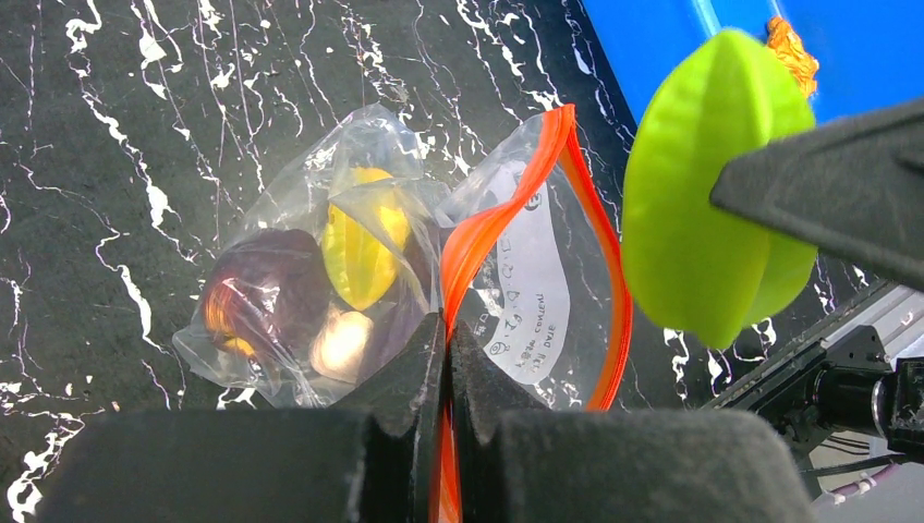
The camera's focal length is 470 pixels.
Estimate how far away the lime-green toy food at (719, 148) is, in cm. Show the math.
True size ≈ 9.5 cm
Endpoints: (719, 33), (719, 348)
Apparent size = 348 - 33 = 315 px
Depth = focal length × true size / apparent size = 470 × 9.5 / 315 = 14.2 cm
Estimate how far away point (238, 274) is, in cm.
29.3
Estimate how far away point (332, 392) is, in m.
0.308
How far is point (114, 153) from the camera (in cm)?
30.9
